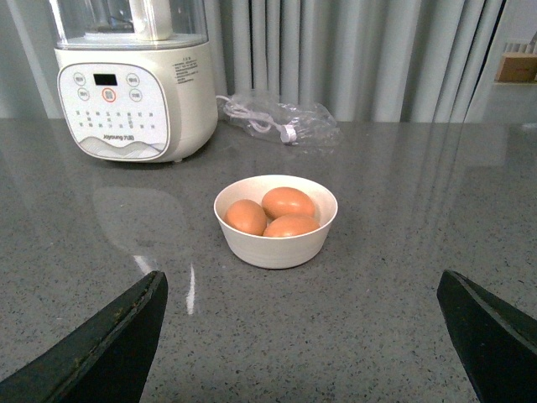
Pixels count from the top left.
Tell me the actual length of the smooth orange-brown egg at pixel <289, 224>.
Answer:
Around 0.046 m long.
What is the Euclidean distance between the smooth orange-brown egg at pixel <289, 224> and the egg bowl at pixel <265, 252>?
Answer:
I get 0.032 m.
